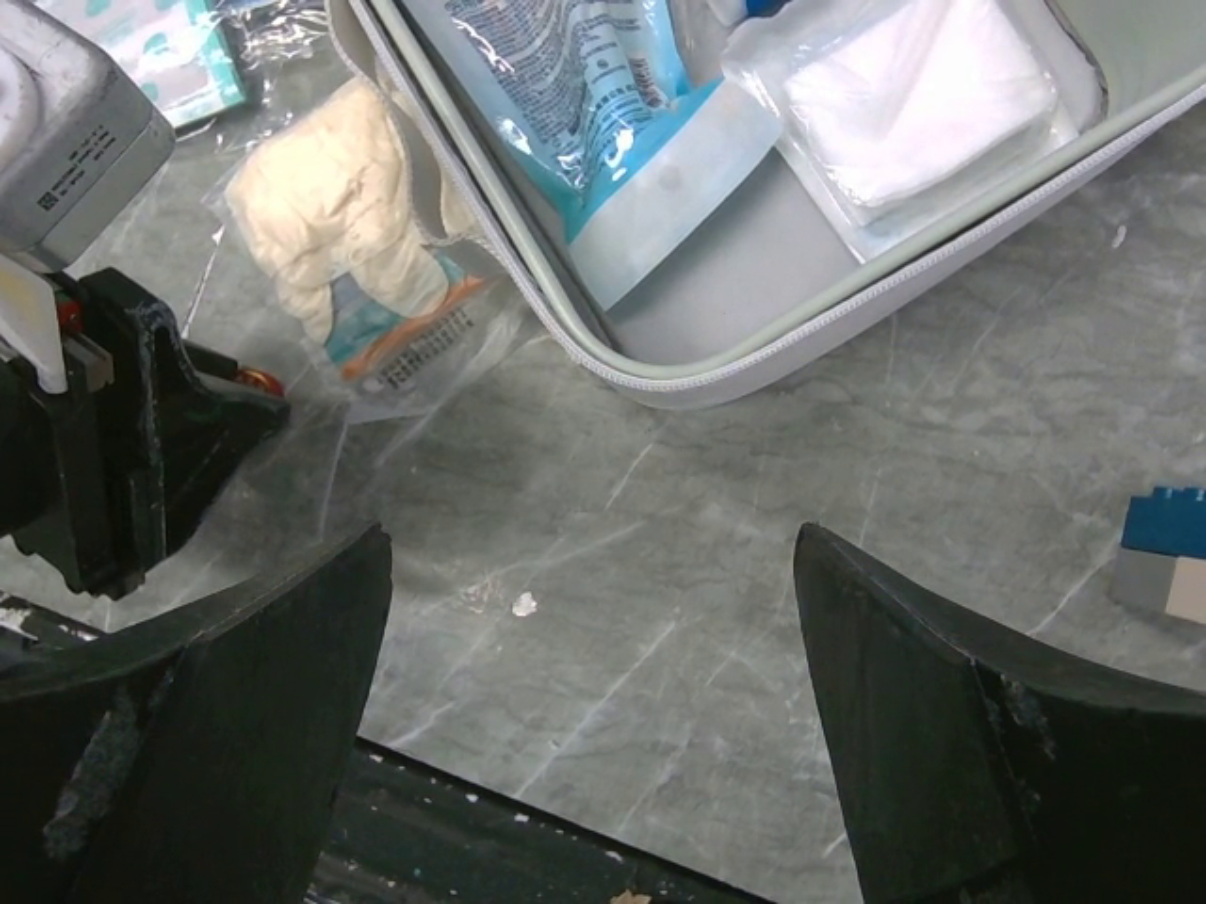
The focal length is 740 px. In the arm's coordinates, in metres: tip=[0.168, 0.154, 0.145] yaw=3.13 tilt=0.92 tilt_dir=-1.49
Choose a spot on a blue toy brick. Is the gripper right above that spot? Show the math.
Blue toy brick: pixel (1165, 522)
Spot straight below the gripper: (650, 511)
Gap right in the picture: about 0.176 m
Gap up in the picture: about -0.002 m
Picture right, in the arm's axes = (cos(yaw), sin(yaw)) = (cos(3.13), sin(3.13)) = (-1.000, 0.012)
Picture up, in the arm's axes = (-sin(yaw), cos(yaw)) = (-0.012, -1.000)
Move = gap right * picture right + gap up * picture up = 0.176 * (-1.000, 0.012) + (-0.002) * (-0.012, -1.000) = (-0.176, 0.004) m
New position = tip + move = (0.168, 0.154) + (-0.176, 0.004) = (-0.008, 0.158) m
Length of the move = sqrt((-0.176)^2 + 0.004^2) = 0.176 m
Lined up (within 0.02 m)? 0.176 >= 0.02, so no
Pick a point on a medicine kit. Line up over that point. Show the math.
Medicine kit: pixel (839, 174)
Spot straight below the gripper: (650, 511)
Gap right in the picture: about 0.069 m
Gap up in the picture: about 0.120 m
Picture right, in the arm's axes = (cos(yaw), sin(yaw)) = (cos(3.13), sin(3.13)) = (-1.000, 0.012)
Picture up, in the arm's axes = (-sin(yaw), cos(yaw)) = (-0.012, -1.000)
Move = gap right * picture right + gap up * picture up = 0.069 * (-1.000, 0.012) + 0.120 * (-0.012, -1.000) = (-0.070, -0.119) m
New position = tip + move = (0.168, 0.154) + (-0.070, -0.119) = (0.098, 0.035) m
Length of the move = sqrt((-0.070)^2 + (-0.119)^2) = 0.138 m
Lined up before moving (within 0.02 m)? 0.138 >= 0.02, so no
